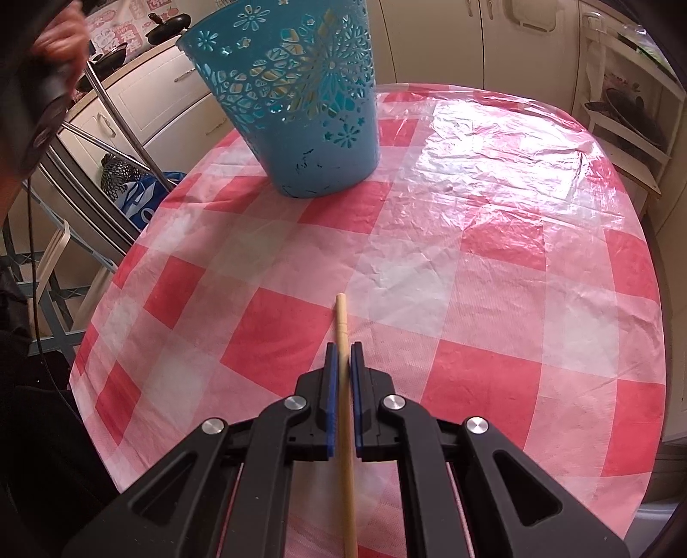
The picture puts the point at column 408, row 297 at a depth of 13.8 cm.
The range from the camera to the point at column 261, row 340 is 14.5 cm.
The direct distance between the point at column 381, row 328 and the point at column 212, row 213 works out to 19.1 cm.
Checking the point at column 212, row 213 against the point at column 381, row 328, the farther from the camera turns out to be the point at column 212, row 213.
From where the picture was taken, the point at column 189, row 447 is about 5.4 cm away.
